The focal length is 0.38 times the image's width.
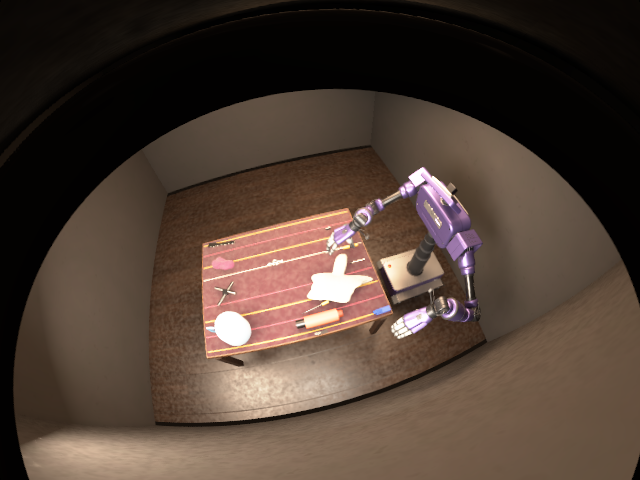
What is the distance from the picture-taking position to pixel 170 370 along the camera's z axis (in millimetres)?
2192

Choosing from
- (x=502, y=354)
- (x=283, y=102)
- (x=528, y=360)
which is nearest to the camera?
(x=528, y=360)

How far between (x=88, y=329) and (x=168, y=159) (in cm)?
305.5

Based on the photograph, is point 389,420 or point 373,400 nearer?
point 389,420

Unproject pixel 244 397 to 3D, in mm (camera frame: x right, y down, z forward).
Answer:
(-795, 1659, 2069)

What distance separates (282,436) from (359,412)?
54.3 centimetres

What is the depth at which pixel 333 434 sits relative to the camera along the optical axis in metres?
0.843

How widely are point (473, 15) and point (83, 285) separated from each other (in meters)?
3.517

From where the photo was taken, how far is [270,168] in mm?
4118

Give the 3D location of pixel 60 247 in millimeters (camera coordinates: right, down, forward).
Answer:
(-2415, 70, 1291)

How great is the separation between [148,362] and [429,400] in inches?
121.64

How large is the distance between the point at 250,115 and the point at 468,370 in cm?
409.3

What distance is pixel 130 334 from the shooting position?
6.797 feet

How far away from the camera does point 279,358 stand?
2324 millimetres

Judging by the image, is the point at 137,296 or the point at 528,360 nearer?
the point at 528,360

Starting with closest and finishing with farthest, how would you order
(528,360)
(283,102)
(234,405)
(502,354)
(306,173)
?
(528,360)
(502,354)
(234,405)
(283,102)
(306,173)

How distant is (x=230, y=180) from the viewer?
4006mm

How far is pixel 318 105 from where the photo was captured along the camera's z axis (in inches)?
138.37

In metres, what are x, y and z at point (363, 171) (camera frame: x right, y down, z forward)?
(0.743, -1.170, 3.949)

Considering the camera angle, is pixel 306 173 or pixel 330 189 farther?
pixel 306 173

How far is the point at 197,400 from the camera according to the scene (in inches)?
79.26

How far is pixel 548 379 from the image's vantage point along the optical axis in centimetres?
33.3

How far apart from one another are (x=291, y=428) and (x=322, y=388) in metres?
0.926
